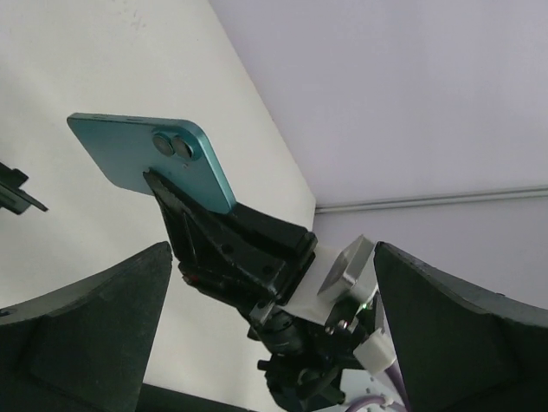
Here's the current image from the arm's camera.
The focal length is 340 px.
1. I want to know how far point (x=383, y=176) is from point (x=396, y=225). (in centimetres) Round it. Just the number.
18
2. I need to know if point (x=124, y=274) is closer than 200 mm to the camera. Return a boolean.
true
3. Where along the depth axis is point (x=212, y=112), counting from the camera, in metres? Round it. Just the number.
0.69
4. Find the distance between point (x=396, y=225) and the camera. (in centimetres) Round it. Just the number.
113
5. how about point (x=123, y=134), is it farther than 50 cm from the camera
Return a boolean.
false
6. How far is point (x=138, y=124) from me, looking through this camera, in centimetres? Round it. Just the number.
20
